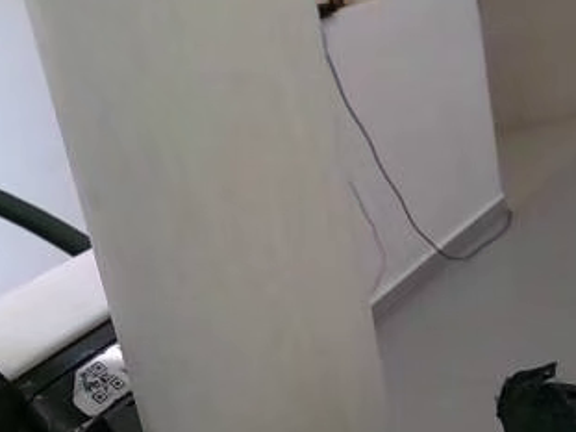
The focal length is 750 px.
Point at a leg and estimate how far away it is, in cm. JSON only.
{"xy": [234, 310], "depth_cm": 7.7}
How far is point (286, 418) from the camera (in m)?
0.079
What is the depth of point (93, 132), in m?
0.074
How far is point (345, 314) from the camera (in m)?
0.082
